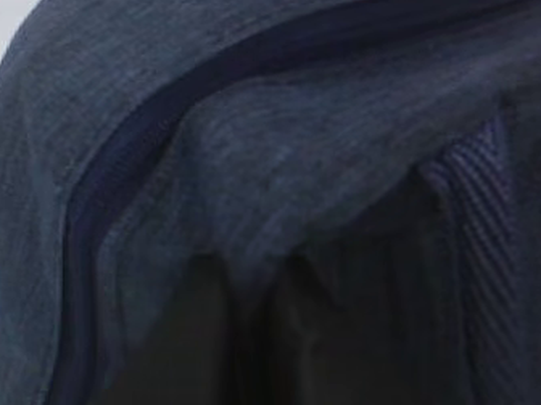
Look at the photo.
So how far is the spot at <185, 267> from the spot at <18, 10> (inches)?
Answer:
approximately 13.2 inches
Compared with the spot at <329, 392>, is the spot at <18, 10> closer to the camera? Yes or no?
Answer:
no
the depth at the spot at <358, 378> (inches)?
Answer:
approximately 3.3 inches
How far are the spot at <329, 392> and the spot at <255, 264> from each other (inches)?
Answer:
approximately 0.8 inches
Please verify whether the lens is less than 2 inches from the spot at <255, 264>. Yes or no?
Answer:
no
What's the camera's distance to the spot at <316, 351> (inches)?
Answer:
approximately 3.4 inches
What's the distance to the spot at <290, 253> from the camera position (inches)?
Answer:
approximately 3.8 inches
